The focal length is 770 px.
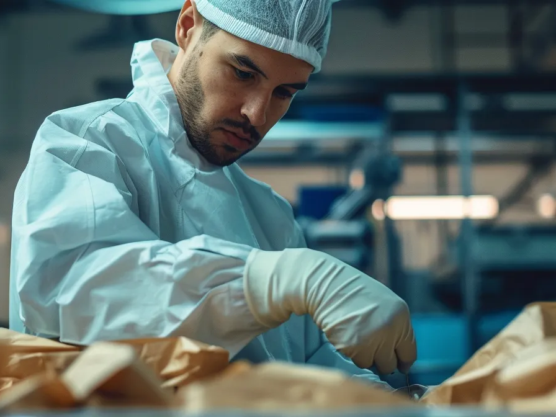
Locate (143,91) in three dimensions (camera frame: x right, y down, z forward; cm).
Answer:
(-21, -19, 121)

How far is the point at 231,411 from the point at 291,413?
0.10 ft

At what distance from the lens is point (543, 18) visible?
7344 mm

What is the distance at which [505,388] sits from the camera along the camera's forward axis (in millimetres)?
503

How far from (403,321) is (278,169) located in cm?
726

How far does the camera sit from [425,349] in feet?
13.8

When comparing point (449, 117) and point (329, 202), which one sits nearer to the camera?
point (329, 202)

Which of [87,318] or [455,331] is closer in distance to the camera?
[87,318]

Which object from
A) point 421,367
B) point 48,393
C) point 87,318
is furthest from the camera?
point 421,367

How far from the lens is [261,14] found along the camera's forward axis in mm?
1094

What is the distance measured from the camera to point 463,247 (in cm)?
524

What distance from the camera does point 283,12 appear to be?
110 centimetres

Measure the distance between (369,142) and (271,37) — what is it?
4.47m

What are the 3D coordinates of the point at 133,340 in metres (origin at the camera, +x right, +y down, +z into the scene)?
(-0.13, 0.12, 0.69)

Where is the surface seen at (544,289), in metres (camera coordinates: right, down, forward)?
(1.92, 0.59, 5.75)

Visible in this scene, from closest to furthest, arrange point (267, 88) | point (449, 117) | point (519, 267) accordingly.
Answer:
1. point (267, 88)
2. point (519, 267)
3. point (449, 117)

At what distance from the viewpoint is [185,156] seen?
45.9 inches

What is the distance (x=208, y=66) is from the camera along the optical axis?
1.15 m

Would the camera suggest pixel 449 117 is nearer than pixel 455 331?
No

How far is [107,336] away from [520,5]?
709 centimetres

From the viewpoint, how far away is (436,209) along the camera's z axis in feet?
23.0

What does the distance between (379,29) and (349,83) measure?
3.29m

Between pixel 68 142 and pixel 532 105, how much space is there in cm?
631
